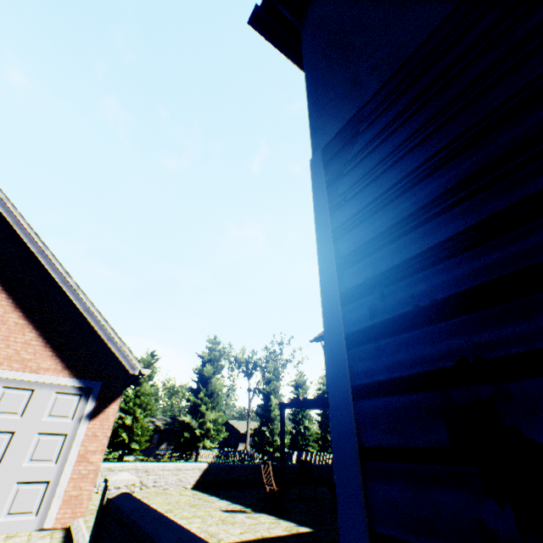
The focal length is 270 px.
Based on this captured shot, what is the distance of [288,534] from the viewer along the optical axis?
545 cm

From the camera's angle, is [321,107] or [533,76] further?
[321,107]

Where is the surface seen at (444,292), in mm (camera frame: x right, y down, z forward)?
(660, 79, 1038)

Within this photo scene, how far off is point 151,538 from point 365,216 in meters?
3.09

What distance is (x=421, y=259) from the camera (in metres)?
1.16

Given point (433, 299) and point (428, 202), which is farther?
point (428, 202)

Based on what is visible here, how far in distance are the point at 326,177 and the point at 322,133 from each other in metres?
0.56

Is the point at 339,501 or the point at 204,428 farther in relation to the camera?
the point at 204,428

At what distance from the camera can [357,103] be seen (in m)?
2.02

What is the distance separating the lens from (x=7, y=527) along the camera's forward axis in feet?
18.5

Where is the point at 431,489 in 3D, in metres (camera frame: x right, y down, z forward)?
(0.51, 0.70, 0.87)

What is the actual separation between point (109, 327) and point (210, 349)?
29.2 metres

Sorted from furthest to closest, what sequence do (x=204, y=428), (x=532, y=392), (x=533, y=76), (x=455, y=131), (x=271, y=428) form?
(x=271, y=428)
(x=204, y=428)
(x=455, y=131)
(x=533, y=76)
(x=532, y=392)

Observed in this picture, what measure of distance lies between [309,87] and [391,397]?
3.12 m

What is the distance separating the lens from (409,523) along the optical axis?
2.91 feet

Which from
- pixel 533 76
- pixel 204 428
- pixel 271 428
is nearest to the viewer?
pixel 533 76

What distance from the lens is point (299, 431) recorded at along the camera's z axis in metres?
39.2

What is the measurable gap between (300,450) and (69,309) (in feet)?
129

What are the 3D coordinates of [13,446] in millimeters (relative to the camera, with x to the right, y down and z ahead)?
(-5854, 3983, 6172)

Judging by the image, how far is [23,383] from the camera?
670 cm

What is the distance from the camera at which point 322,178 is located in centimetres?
204

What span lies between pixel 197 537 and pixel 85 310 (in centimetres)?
736

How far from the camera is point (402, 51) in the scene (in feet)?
5.80
